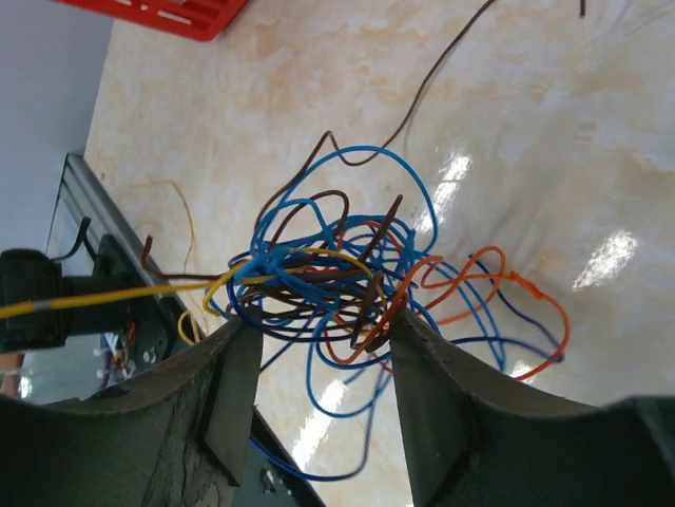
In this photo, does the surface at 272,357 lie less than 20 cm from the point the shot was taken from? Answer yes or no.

yes

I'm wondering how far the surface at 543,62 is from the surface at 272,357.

About 18 cm.

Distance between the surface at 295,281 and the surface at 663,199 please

My estimate is 15 cm.

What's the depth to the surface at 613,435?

I'd estimate 3 cm.

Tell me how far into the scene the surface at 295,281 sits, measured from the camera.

13 cm, roughly.

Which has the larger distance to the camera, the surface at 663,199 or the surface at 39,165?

The surface at 39,165 is the farther one.

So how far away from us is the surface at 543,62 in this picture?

It's about 19 cm away.

